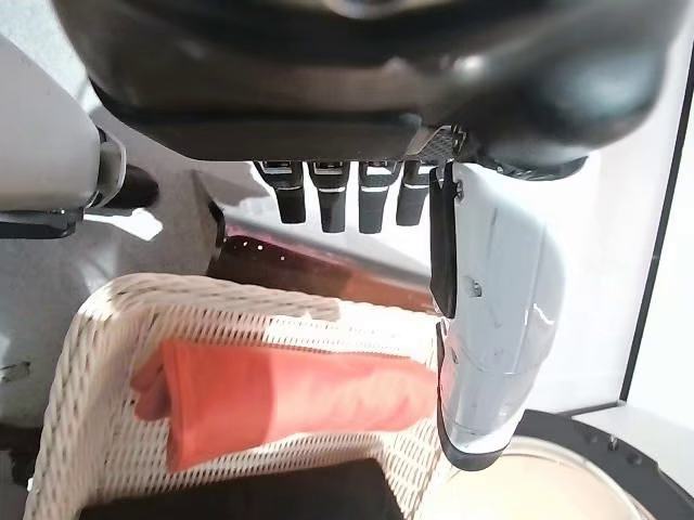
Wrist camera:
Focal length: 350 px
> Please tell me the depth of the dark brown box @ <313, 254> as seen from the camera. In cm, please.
The camera is 29.1 cm from the dark brown box @ <313, 254>.
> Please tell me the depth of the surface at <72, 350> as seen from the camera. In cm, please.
The camera is 16.3 cm from the surface at <72, 350>.
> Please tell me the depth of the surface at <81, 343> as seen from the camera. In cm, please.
The camera is 16.3 cm from the surface at <81, 343>.
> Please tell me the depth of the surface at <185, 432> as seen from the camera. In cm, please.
The camera is 20.1 cm from the surface at <185, 432>.
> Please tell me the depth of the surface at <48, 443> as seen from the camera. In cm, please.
The camera is 17.0 cm from the surface at <48, 443>.
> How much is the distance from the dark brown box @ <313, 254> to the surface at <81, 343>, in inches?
About 6.4 in.
